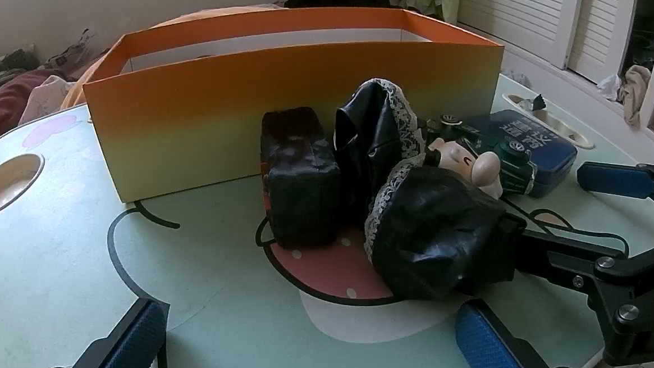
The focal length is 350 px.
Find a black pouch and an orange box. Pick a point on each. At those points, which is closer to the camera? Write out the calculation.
Black pouch: at (302, 176), depth ≈ 12.0 cm
Orange box: at (177, 98), depth ≈ 14.2 cm
Compare the depths: 12.0 < 14.2
Answer: black pouch
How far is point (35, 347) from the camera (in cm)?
9.8
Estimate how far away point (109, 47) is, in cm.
115.9
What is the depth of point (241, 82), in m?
0.148
